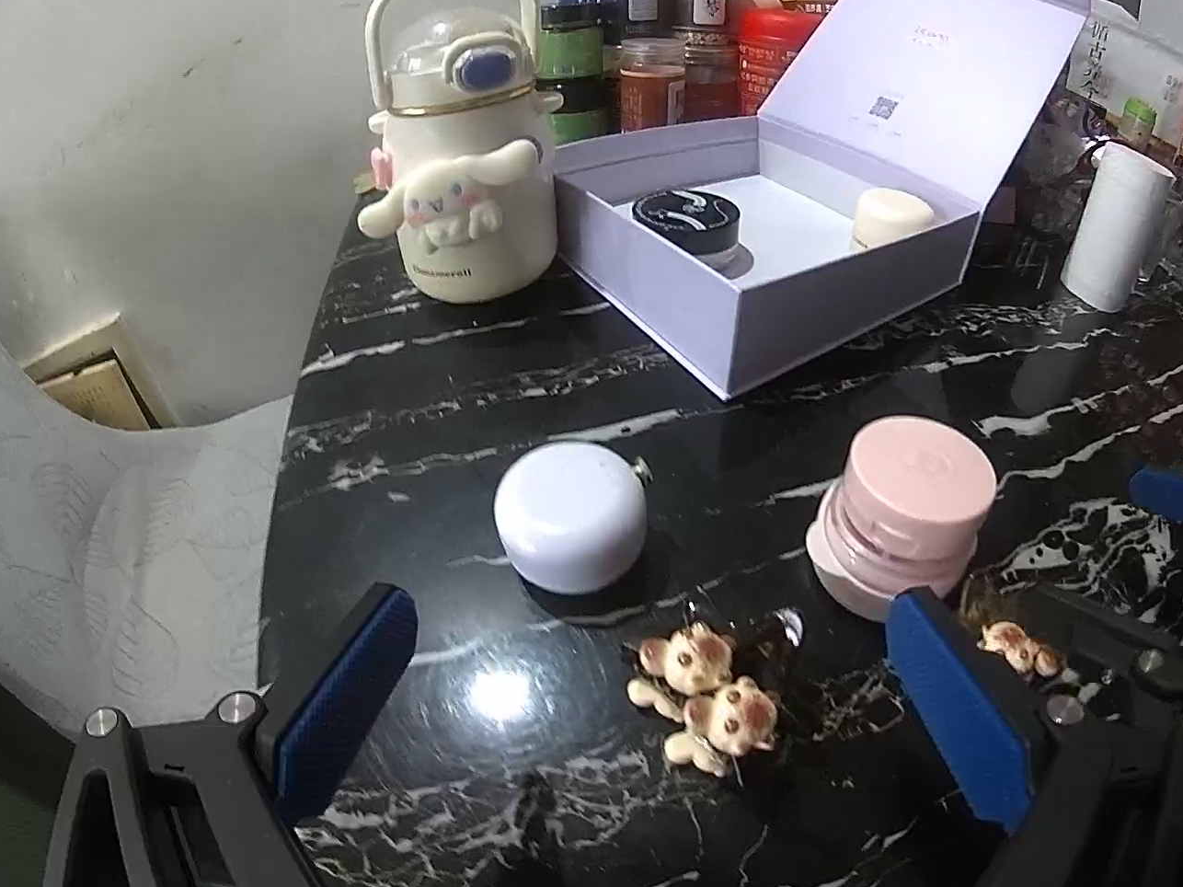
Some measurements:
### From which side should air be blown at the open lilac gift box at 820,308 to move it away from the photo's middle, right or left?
left

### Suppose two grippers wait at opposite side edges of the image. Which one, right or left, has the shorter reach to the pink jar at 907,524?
right

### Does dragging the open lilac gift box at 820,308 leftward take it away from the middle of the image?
no

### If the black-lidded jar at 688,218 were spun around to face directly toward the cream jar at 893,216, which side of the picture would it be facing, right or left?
right

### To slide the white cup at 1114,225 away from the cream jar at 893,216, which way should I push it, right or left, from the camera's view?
right

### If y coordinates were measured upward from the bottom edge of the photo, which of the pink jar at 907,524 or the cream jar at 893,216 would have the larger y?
the cream jar

